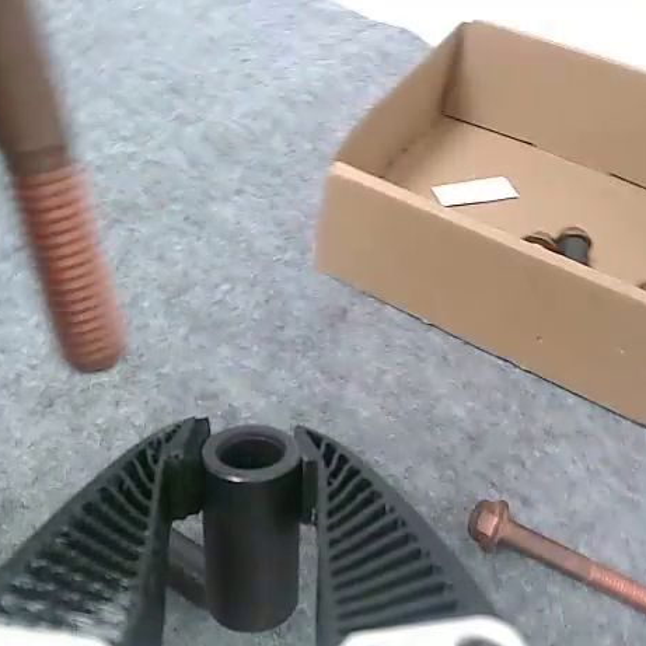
gripper aperture needed for the black sleeve at pixel (248, 523)?
Answer: 1.9 cm
Need the black sleeve at pixel (248, 523)'s length.
(A) 2.7 cm (B) 4.3 cm
Answer: (B) 4.3 cm
